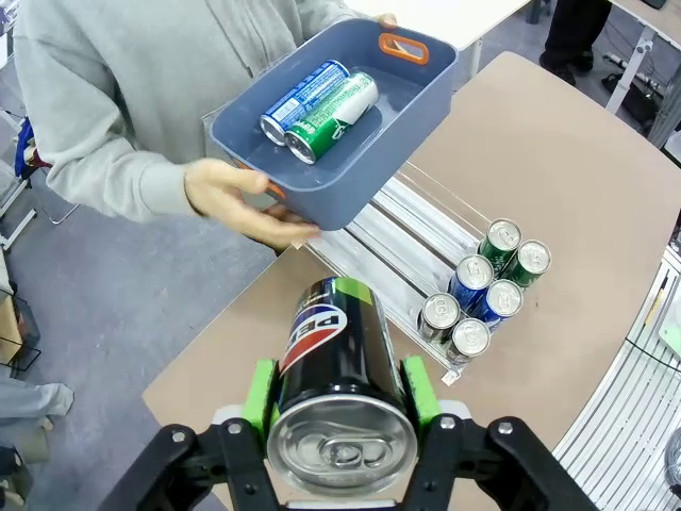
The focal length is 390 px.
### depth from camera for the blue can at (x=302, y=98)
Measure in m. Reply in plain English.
The estimated depth of the blue can at (x=302, y=98) from the camera is 0.471 m.

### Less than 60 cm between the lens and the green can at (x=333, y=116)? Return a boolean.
true

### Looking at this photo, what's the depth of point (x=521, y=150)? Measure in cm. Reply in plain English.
Looking through the camera, point (x=521, y=150) is about 73.0 cm away.

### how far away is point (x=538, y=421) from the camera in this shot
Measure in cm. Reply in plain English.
In camera coordinates, point (x=538, y=421) has a depth of 53.8 cm.

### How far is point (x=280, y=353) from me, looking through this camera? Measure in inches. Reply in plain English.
The range from the camera to point (x=280, y=353) is 25.1 in.

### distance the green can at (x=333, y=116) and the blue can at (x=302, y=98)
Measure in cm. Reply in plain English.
The Euclidean distance from the green can at (x=333, y=116) to the blue can at (x=302, y=98) measures 5.0 cm.

